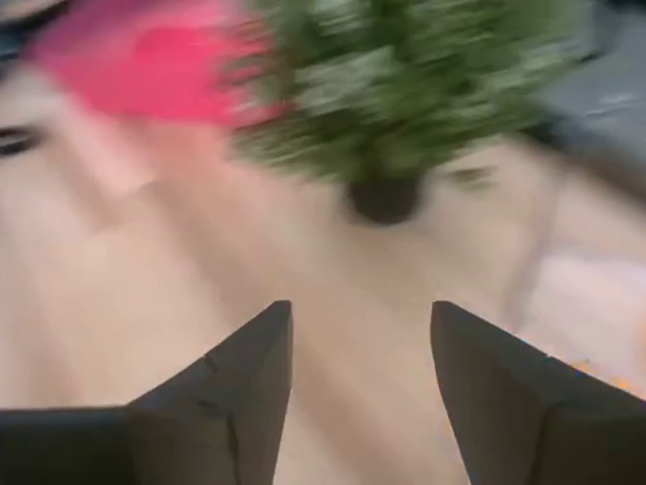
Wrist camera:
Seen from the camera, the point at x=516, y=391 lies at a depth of 68 millimeters.
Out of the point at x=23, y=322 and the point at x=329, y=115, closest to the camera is the point at x=329, y=115.
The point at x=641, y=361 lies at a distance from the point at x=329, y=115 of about 225 millimeters.
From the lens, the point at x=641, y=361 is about 247 millimeters away.
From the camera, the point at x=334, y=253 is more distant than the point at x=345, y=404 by 62 millimeters.
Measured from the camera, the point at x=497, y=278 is 289 millimeters away.
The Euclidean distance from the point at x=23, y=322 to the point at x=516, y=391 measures 350 millimeters.
